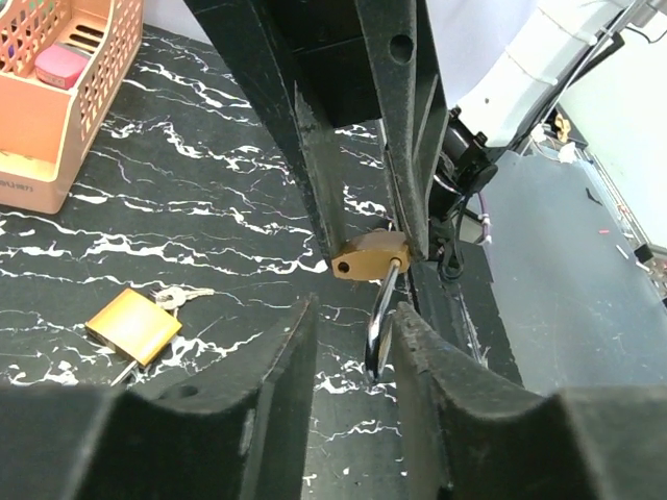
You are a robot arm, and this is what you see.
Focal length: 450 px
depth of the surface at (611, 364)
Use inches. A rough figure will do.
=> Roughly 23 in.
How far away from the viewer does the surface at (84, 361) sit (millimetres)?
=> Depth: 352 mm.
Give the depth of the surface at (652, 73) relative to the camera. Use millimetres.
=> I'd say 2413 mm.
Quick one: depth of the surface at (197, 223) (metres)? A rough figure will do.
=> The depth is 0.47 m.
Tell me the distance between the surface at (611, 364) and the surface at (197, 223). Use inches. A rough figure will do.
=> ~22 in
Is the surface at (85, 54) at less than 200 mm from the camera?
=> No.
